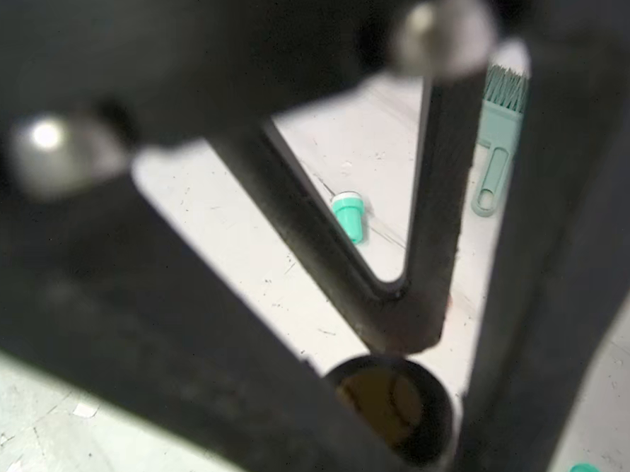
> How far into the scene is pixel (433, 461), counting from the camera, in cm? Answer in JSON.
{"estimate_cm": 6.5}
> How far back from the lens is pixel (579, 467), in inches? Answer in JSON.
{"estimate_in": 11.5}
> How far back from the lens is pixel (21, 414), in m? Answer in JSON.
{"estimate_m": 0.316}
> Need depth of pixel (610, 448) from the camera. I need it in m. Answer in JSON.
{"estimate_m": 0.300}
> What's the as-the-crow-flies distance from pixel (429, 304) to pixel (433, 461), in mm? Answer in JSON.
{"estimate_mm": 39}
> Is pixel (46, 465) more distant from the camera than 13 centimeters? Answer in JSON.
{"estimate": true}
